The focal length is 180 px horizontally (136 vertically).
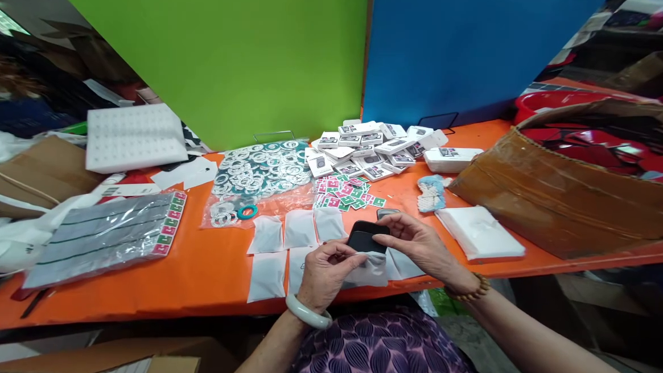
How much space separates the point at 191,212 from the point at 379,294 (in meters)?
0.556

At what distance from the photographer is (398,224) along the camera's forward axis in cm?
29.8

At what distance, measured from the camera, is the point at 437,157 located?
53.0 centimetres

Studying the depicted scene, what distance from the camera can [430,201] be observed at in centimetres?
48.3

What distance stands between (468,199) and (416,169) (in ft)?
0.570

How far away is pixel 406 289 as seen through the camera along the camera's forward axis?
1.243ft

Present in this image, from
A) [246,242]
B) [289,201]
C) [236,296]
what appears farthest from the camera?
[289,201]

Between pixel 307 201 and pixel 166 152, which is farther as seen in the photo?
pixel 166 152

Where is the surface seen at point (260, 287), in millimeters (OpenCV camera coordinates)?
(-139, 260, 352)

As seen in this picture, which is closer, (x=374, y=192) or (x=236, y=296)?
(x=236, y=296)

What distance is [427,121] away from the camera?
688 millimetres

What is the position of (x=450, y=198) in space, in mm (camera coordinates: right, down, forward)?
(313, 42, 500)

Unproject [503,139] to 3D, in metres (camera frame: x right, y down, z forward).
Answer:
(0.309, -0.112, 0.340)

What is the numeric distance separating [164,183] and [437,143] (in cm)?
93.3

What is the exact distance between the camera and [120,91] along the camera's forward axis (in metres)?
1.472

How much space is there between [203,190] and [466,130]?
3.419ft

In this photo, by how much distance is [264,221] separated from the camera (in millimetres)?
453

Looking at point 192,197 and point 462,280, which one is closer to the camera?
point 462,280

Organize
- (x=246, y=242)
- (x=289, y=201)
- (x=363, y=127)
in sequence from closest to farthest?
1. (x=246, y=242)
2. (x=289, y=201)
3. (x=363, y=127)

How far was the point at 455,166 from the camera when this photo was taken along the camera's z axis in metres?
0.525

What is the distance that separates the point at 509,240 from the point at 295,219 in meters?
0.442

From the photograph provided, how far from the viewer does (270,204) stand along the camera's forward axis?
51.0 cm

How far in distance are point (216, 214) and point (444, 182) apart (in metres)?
0.652
